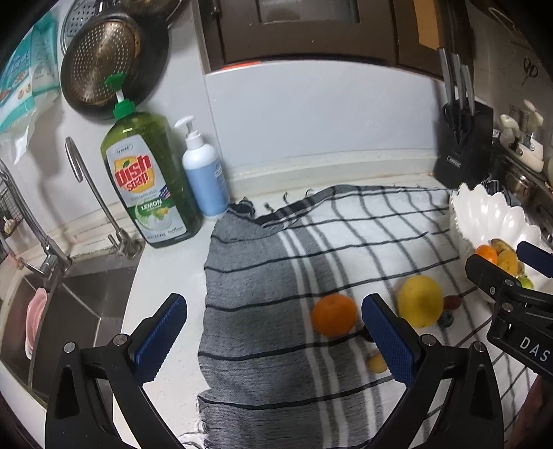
Which sits further from the lens, the surface at (368,361) or the surface at (258,302)?
[A] the surface at (368,361)
[B] the surface at (258,302)
=> [B]
Out of the surface at (394,323) and the surface at (427,305), which one is the farther away?
[A] the surface at (427,305)
[B] the surface at (394,323)
=> [A]
Is the distance from the camera to the surface at (409,310) smaller than the distance from the camera to the surface at (445,212)?
[A] Yes
[B] No
=> [A]
What's the distance from my viewpoint to the surface at (371,383)?
[A] 23.8 centimetres
[B] 10.5 centimetres
[C] 15.8 centimetres
[D] 6.9 centimetres
=> [C]
